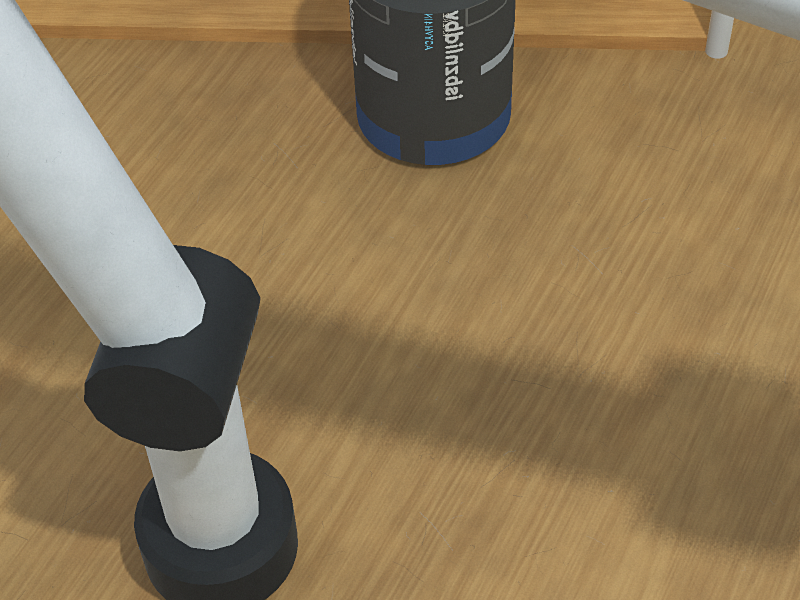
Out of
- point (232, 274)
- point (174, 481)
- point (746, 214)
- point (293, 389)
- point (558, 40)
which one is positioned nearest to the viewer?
point (232, 274)

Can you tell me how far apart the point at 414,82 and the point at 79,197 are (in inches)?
12.57

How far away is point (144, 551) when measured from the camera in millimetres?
633

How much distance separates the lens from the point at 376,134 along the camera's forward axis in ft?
2.663

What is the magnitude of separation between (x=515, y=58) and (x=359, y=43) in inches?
5.22

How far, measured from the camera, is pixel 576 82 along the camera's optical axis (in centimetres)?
85.8

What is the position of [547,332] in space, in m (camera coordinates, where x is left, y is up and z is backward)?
(-0.073, -0.016, -0.742)

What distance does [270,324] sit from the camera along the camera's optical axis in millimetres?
750

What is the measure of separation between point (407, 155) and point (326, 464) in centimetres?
19.5

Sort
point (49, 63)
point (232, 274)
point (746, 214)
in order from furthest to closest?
point (746, 214) → point (232, 274) → point (49, 63)

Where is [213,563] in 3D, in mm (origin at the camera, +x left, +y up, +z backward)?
(78, -110, -624)

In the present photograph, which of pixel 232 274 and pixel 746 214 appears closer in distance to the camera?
pixel 232 274

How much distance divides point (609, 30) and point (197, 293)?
0.419 metres

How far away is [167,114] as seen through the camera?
85.1cm

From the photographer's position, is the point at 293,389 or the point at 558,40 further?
the point at 558,40

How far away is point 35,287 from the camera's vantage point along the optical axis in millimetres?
770

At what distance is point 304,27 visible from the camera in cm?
88.1

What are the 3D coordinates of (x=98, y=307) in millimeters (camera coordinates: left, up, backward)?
(103, -3, -509)

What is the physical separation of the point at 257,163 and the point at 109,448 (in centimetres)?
19.7

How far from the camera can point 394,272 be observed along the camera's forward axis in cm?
77.0

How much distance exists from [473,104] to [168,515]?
286mm

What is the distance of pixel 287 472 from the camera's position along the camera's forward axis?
0.694m
